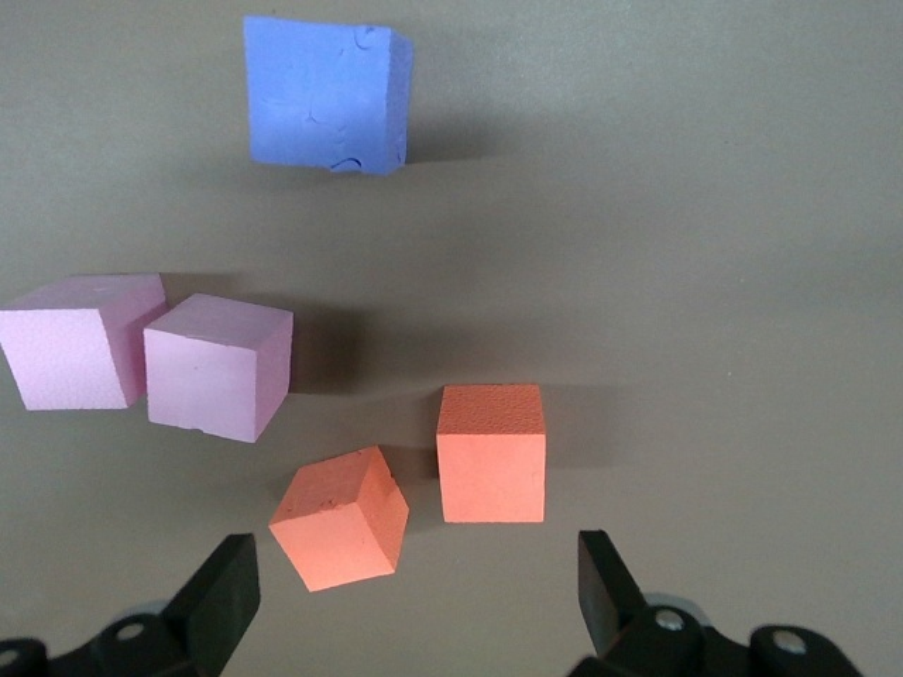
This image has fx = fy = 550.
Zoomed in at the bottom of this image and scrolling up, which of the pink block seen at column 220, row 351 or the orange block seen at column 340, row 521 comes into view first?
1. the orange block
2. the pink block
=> 1
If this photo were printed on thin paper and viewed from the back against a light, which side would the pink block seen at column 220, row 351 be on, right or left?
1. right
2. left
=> 1
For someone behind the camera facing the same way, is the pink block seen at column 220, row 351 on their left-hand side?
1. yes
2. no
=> 1
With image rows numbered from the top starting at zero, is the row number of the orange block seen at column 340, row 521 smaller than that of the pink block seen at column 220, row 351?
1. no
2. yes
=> 1
